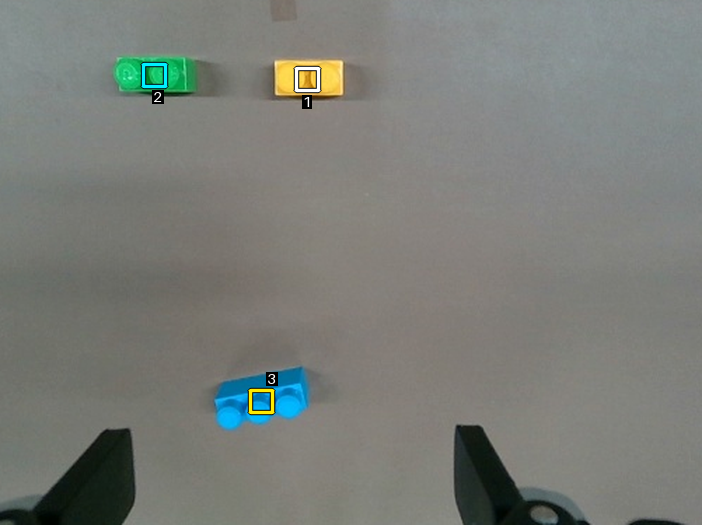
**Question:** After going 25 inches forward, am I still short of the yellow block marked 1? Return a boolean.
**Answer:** False

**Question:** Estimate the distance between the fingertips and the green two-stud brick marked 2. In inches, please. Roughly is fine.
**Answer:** That's about 16 inches.

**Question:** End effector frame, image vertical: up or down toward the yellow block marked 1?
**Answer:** Looks like up.

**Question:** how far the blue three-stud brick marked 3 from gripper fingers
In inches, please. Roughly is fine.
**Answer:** Close to 17 inches.

